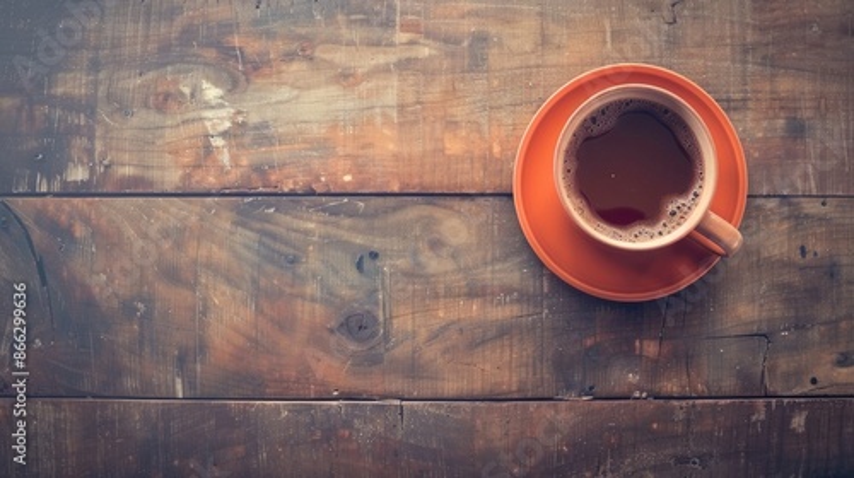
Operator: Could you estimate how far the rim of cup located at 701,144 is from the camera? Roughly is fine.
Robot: 74 cm from the camera.
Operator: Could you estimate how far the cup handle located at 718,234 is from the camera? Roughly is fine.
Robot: 73 cm from the camera.
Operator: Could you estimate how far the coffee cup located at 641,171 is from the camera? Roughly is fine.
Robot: 77 cm from the camera.
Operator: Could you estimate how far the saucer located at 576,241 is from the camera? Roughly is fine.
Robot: 78 cm from the camera.
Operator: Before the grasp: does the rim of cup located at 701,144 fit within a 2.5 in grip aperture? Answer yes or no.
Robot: no
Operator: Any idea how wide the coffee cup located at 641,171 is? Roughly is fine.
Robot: 10 cm or so.
